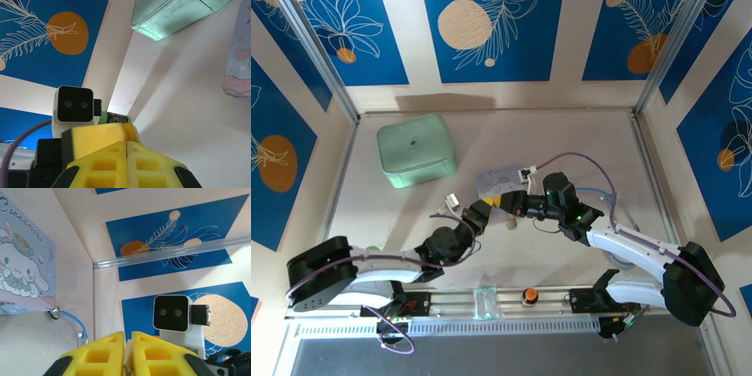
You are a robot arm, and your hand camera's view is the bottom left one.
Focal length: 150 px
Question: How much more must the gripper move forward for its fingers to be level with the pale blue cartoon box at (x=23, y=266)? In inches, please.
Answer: 4.6 inches along the approach axis.

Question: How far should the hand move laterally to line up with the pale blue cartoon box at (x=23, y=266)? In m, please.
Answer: 0.135 metres left, approximately.

